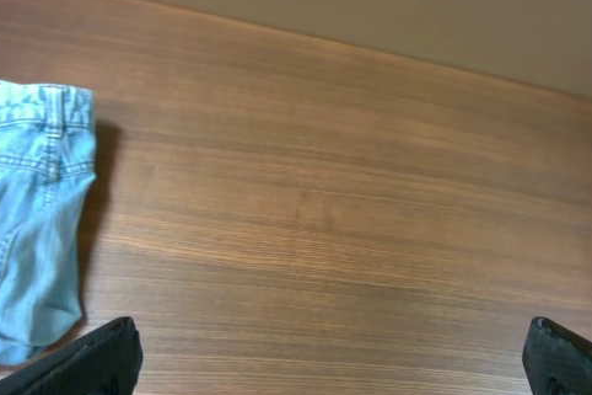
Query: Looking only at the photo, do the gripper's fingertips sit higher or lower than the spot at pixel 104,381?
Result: higher
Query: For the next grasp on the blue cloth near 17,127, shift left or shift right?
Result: left
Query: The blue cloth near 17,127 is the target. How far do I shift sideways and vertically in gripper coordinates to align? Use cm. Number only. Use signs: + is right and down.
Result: (-29.1, 2.9)
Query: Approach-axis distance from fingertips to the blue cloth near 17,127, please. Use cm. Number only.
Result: 28.0
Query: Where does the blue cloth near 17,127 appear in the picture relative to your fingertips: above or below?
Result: above
